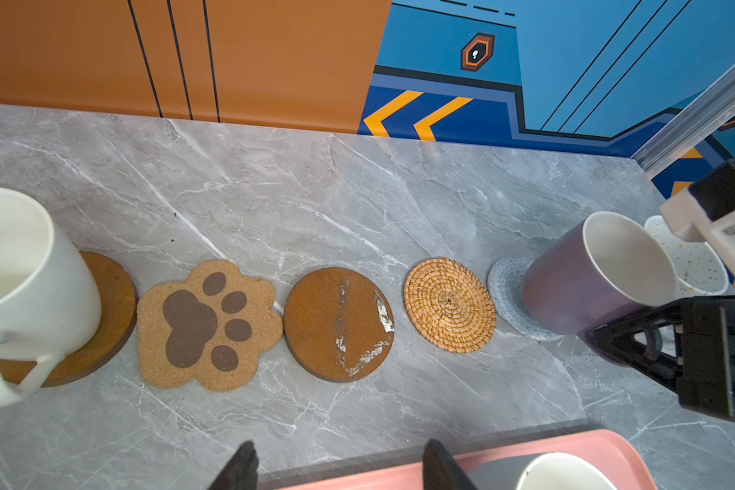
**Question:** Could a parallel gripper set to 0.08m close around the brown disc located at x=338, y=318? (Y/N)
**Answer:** N

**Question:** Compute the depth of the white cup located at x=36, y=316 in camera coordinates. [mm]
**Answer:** Depth: 183mm.

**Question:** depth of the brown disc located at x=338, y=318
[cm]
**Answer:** 30.9cm, roughly.

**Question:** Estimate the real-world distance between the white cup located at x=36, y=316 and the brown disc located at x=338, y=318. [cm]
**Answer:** Around 21.4cm.

